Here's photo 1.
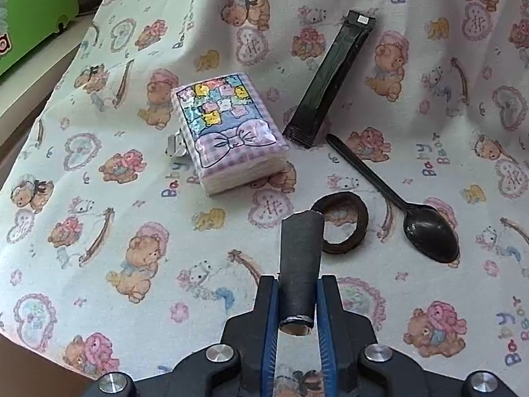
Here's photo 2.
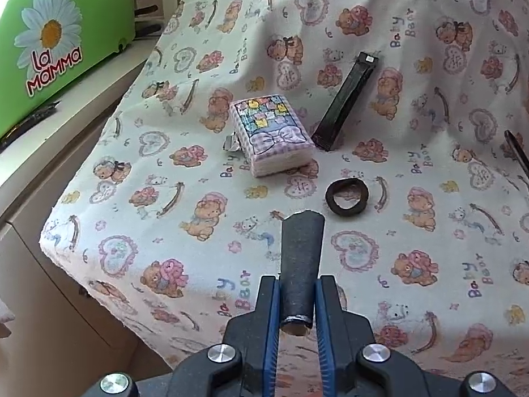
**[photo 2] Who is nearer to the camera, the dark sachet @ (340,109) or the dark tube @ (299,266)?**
the dark tube

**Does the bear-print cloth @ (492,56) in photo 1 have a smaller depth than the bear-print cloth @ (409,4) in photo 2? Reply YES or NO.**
YES

